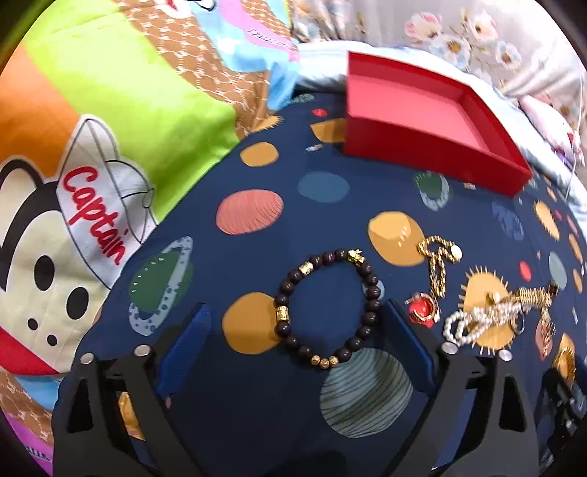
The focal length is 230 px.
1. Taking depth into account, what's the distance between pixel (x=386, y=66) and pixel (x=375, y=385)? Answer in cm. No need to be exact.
43 cm or so.
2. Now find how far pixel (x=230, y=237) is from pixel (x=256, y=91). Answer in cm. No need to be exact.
~25 cm
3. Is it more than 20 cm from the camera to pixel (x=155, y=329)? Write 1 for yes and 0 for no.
0
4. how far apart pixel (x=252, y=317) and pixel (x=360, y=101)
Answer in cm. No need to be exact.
About 30 cm apart.
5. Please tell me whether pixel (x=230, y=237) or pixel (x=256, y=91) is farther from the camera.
Pixel (x=256, y=91) is deeper.
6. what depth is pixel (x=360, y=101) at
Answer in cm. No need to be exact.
That's 26 cm.
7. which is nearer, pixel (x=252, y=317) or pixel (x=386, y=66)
Closer: pixel (x=252, y=317)
